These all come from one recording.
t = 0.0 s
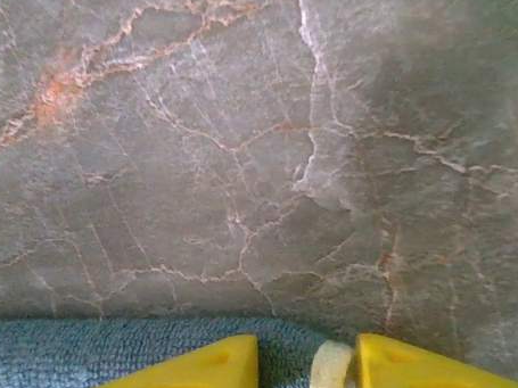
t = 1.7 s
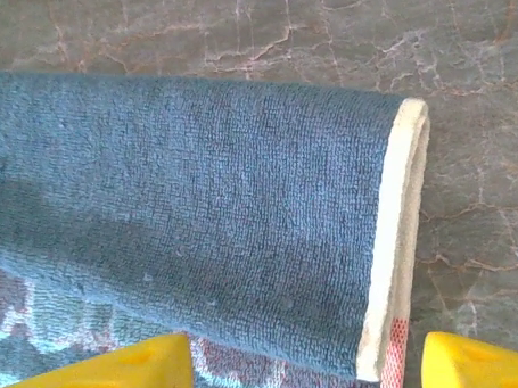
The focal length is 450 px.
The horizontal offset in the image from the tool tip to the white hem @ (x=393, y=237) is 0.026m to the right.
